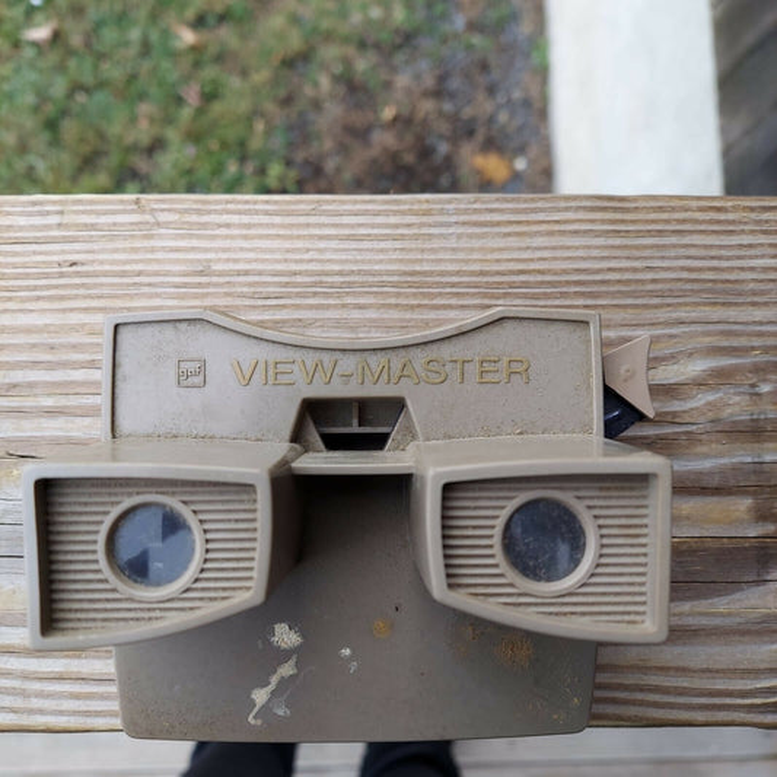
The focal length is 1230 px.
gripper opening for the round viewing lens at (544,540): 1.5 cm
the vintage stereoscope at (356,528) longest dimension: 13.1 cm
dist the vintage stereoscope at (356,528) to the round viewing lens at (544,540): 4.8 cm
